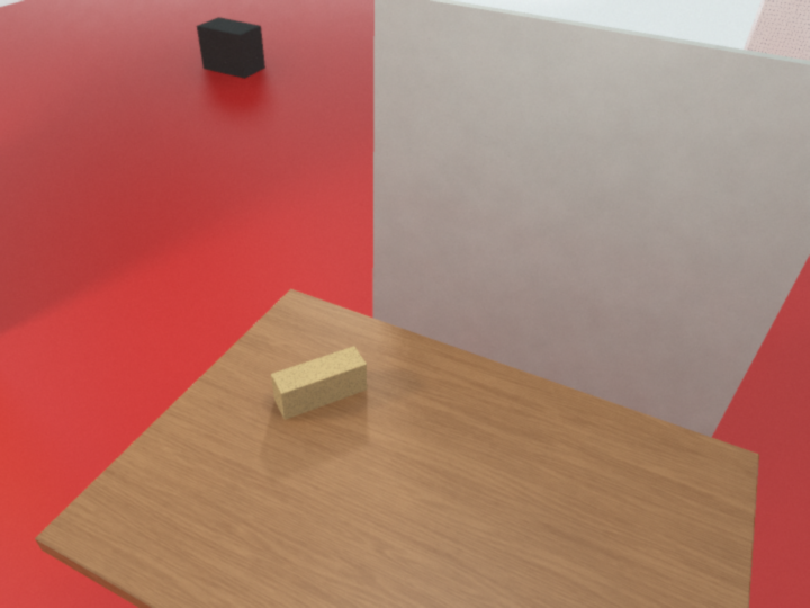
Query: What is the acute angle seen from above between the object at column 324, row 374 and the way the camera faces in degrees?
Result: ~60 deg
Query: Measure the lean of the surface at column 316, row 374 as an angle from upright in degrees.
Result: ~89 deg
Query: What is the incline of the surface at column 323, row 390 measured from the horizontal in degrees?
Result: ~90 deg
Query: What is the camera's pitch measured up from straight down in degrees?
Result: ~50 deg
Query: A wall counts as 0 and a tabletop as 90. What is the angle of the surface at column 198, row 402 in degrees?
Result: ~90 deg
